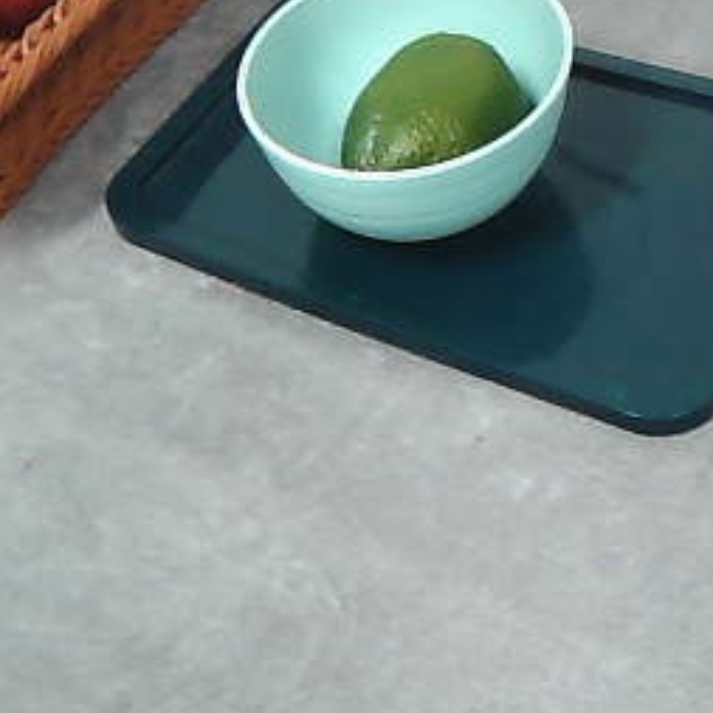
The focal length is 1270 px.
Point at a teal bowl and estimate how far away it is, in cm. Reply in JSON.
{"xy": [331, 38], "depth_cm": 48.6}
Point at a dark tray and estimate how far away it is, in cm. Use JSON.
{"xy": [618, 294], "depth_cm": 45.5}
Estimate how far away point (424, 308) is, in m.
0.466
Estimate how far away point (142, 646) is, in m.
0.408
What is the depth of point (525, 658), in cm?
38.6
